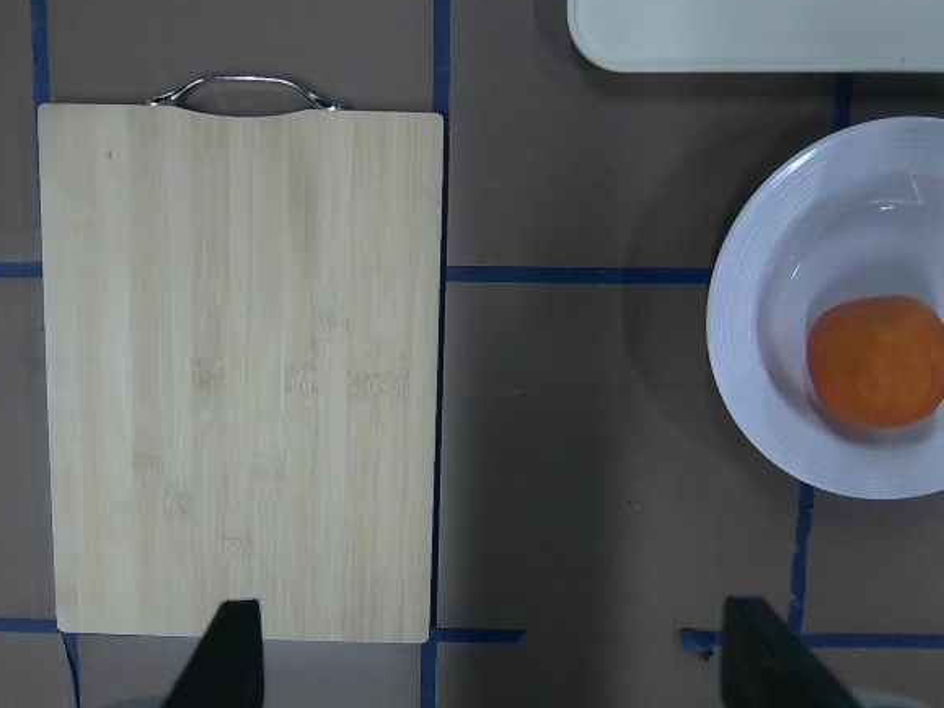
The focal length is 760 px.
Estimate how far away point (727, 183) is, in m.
0.46
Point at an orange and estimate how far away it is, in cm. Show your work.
Position in the image: (873, 348)
Edge pixels: (875, 297), (875, 426)
Size in pixels = 426 - 297 = 129 px
Real size ≈ 7.3 cm
Depth = focal length * real size / size in pixels = 760 * 7.3 / 129 = 43.0 cm
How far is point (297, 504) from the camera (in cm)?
48.4
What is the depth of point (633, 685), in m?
0.51
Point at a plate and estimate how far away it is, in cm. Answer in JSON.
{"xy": [843, 225], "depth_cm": 45.4}
